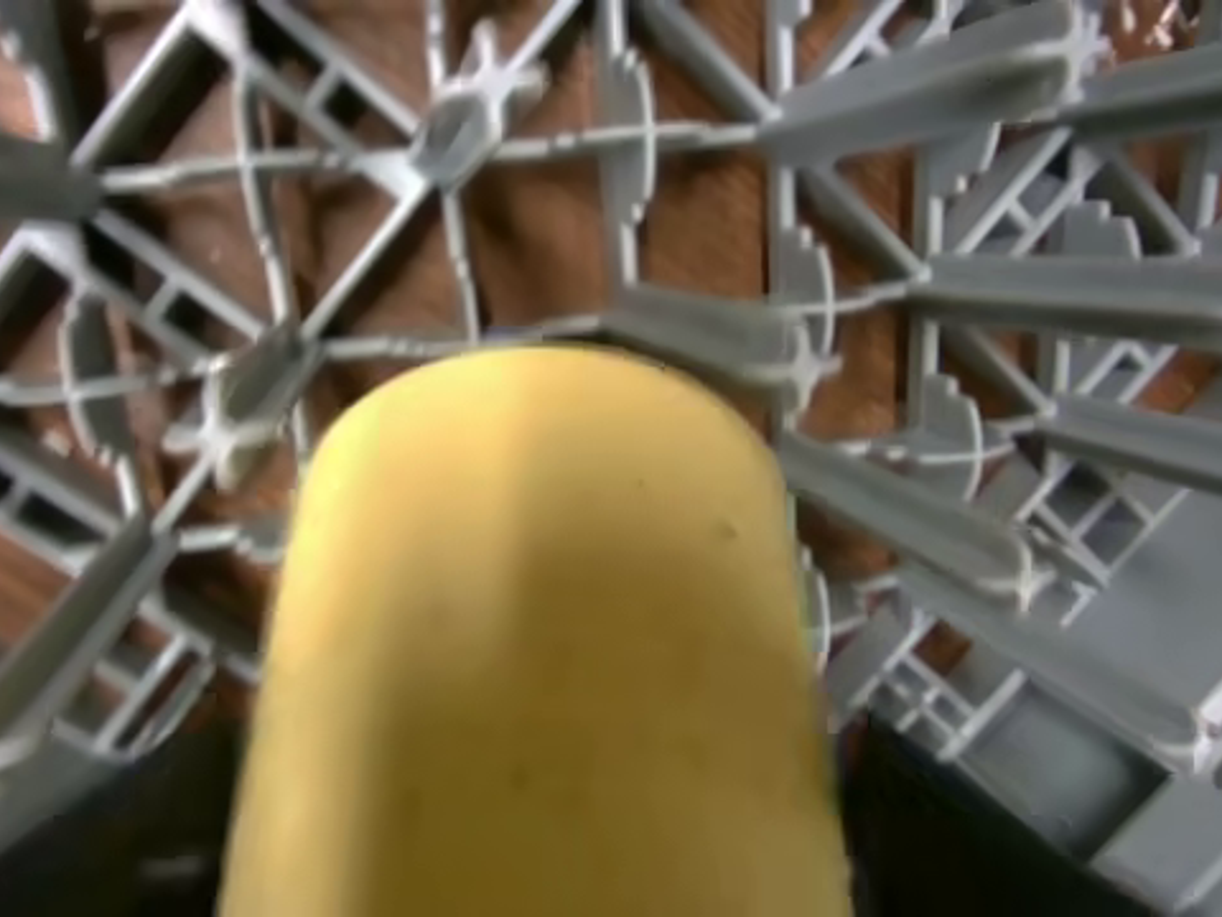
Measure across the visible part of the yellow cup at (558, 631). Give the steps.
Real size ≈ 6.1 cm
Edge pixels: (268, 631), (808, 631)
Size in the image = 808 − 268 = 540 px
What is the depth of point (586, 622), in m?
0.079
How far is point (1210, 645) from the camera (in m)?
0.194
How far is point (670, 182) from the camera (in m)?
0.191
